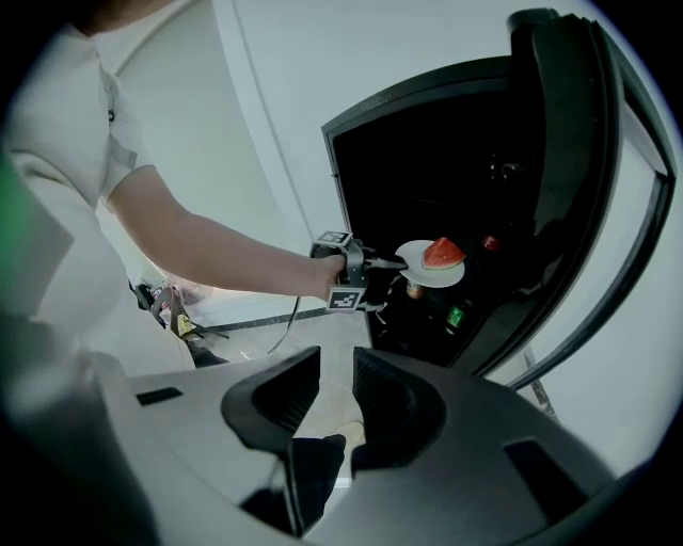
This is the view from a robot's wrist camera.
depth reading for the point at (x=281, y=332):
1237 mm
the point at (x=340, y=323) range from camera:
1159 mm
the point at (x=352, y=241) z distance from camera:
295 mm
